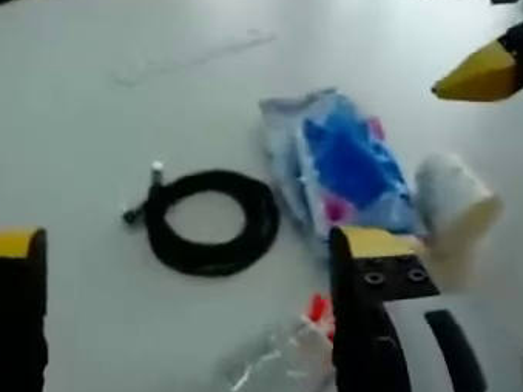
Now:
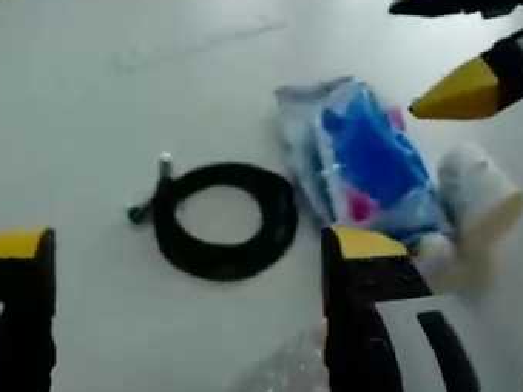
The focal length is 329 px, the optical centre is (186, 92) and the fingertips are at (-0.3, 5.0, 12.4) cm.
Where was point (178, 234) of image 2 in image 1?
[169, 236]
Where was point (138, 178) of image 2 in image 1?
[131, 185]
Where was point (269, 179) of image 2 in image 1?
[252, 186]
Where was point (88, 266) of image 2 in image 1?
[85, 266]
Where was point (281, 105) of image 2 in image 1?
[265, 117]
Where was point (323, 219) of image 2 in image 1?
[302, 222]
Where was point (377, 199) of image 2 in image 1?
[353, 203]
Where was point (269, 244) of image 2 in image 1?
[252, 244]
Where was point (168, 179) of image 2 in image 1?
[160, 186]
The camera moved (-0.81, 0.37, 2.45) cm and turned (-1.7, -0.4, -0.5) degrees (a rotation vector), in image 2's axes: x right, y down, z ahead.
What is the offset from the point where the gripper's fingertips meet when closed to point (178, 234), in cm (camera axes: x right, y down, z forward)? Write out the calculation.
In image 1: (169, 236)
Lens distortion: too large to triangulate
Estimated depth ≈ 22.0 cm
Right of the camera ≈ -0.5 cm
Down from the camera ≈ 10.2 cm
From the fingertips = (right, down, depth) - fingertips = (-0.5, 10.2, 22.0) - (-0.3, 5.0, 12.4) = (-0.2, 5.2, 9.6) cm
Between the fingers? no
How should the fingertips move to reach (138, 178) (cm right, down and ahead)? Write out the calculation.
In image 1: (131, 185)
Lens distortion: small
Corrected for the turn = (131, 185) rotated by (1.7, 0.4, 0.5) degrees = (133, 174)
Parallax in x = 133 - 138 = -5 px, too small to triangulate
Estimated depth ≈ 27.7 cm
Right of the camera ≈ -4.2 cm
Down from the camera ≈ 7.4 cm
From the fingertips = (right, down, depth) - fingertips = (-4.2, 7.4, 27.7) - (-0.3, 5.0, 12.4) = (-3.9, 2.4, 15.3) cm
Between the fingers? no
